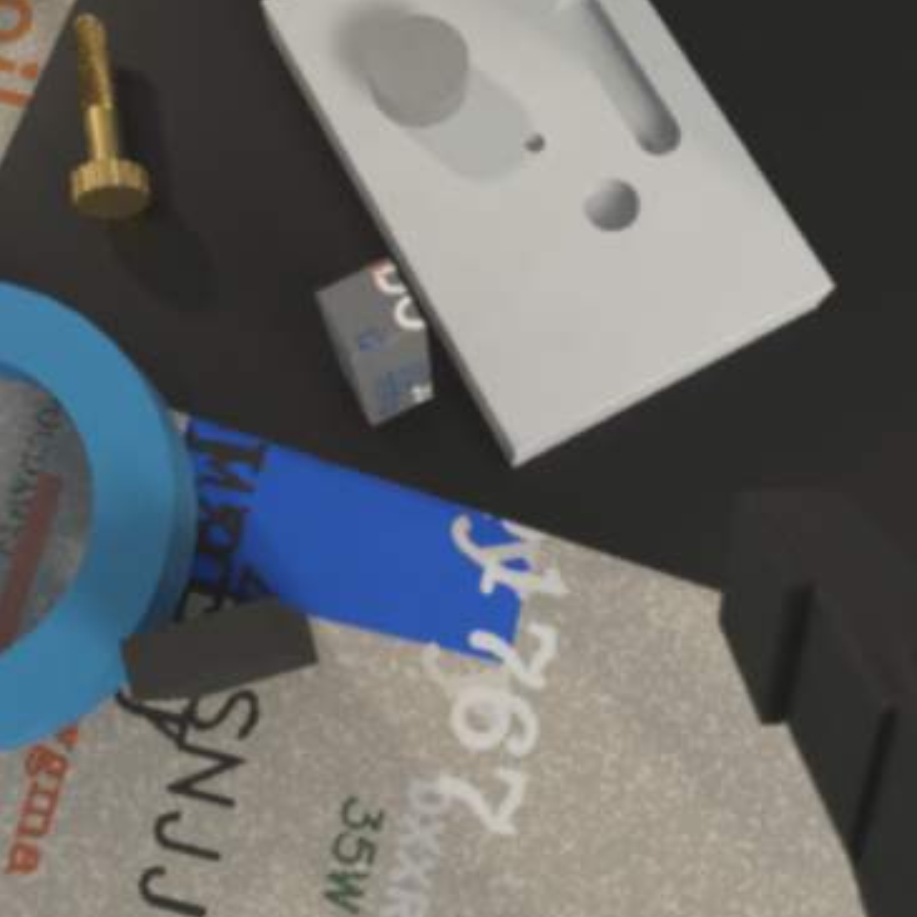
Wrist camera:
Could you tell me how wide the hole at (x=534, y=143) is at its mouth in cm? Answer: 0.5 cm.
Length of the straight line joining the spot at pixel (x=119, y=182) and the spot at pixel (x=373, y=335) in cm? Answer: 9.5 cm.
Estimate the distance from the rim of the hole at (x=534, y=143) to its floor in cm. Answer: 0.4 cm.
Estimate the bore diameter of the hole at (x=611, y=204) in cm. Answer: 1.4 cm.
